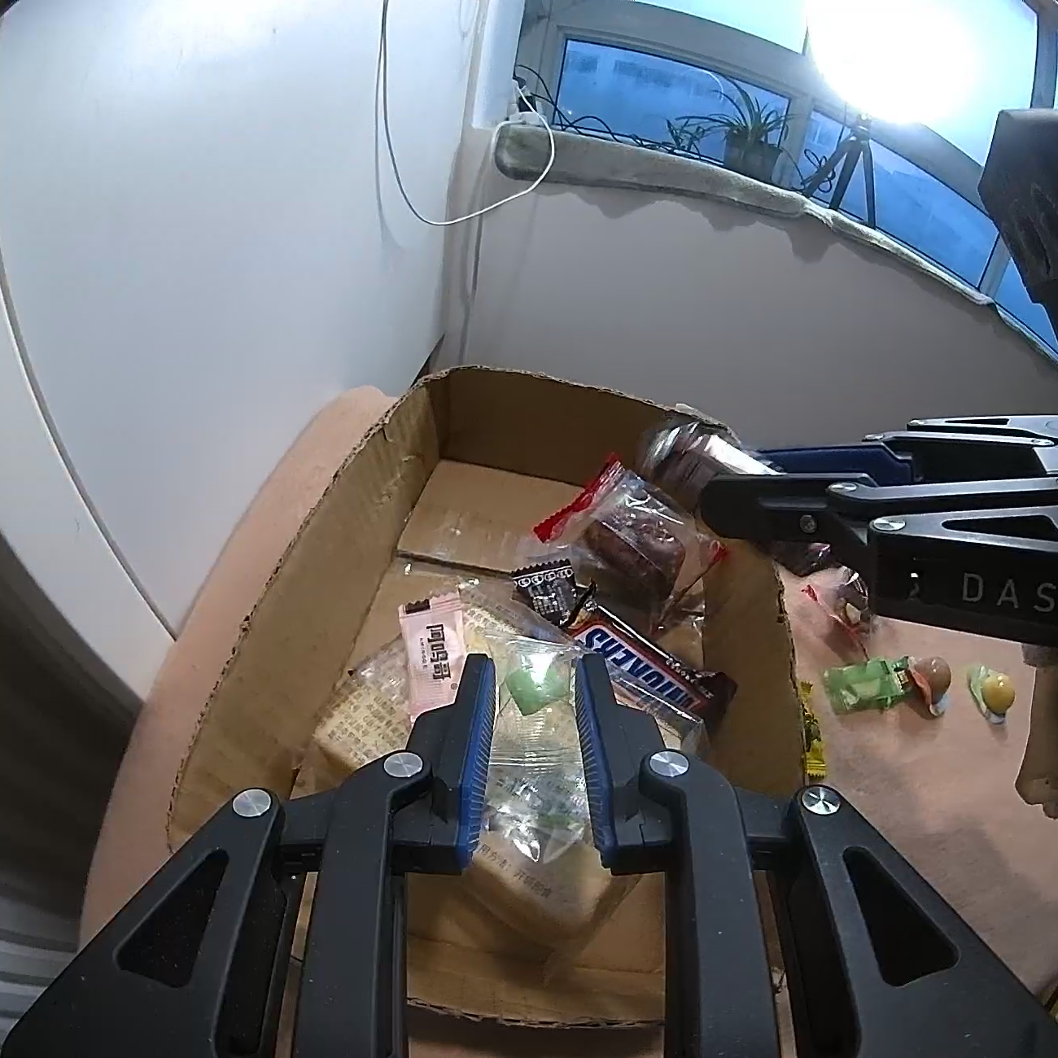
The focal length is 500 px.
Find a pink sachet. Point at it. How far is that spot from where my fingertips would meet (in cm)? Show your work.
Where the fingertips would meet: at (534, 671), depth ≈ 13.1 cm
Pink sachet: at (431, 652), depth ≈ 15.5 cm
Ahead = object depth - fingertip depth = 15.5 - 13.1 = 2.4 cm
Right of the fingertips ≈ -3.3 cm
Down from the fingertips ≈ 0.1 cm
Distance = √(ahead² + right² + down²) = √(2.4² + (-3.3)² + 0.1²) = 4.1 cm
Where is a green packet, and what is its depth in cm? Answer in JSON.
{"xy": [865, 684], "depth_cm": 21.3}
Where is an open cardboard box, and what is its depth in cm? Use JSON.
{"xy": [382, 455], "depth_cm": 21.8}
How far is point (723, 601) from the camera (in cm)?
21.9
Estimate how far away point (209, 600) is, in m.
0.215
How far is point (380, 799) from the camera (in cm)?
6.9
